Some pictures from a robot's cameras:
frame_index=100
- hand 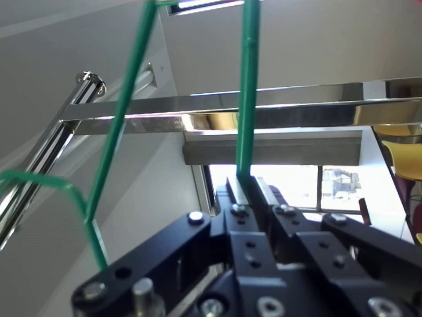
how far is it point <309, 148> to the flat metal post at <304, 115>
About 3.60m, straight-line.
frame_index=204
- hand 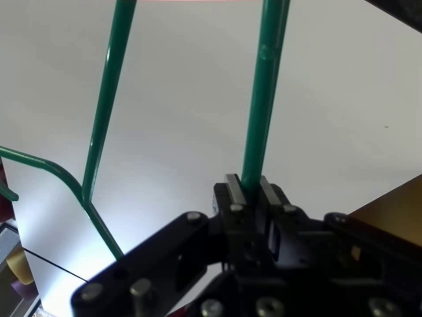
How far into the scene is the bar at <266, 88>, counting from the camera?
The camera is 0.13m from the bar at <266, 88>.
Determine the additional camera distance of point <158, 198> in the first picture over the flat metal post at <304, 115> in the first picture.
Approximately 2.81m.
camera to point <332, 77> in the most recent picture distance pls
Looks like 0.39m.
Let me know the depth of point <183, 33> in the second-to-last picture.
About 3.36m.
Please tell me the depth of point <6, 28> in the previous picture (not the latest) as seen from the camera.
Close to 1.14m.
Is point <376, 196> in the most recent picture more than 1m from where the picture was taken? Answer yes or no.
no
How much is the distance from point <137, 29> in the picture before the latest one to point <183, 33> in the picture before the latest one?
Around 1.39m, point to point.
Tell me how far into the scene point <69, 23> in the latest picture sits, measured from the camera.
Looks like 0.44m.
